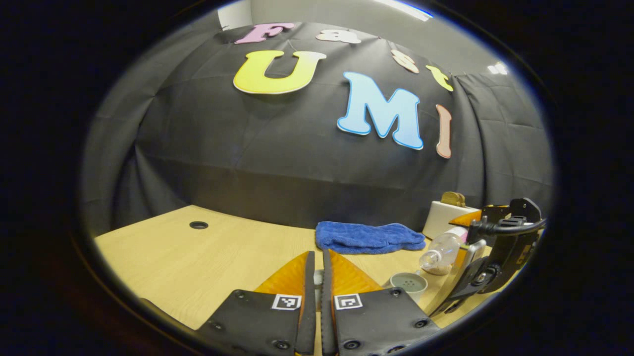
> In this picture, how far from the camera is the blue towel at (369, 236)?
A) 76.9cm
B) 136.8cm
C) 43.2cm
C
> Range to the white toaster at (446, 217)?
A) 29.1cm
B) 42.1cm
B
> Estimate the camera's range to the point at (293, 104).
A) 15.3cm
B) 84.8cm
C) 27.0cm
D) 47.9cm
D
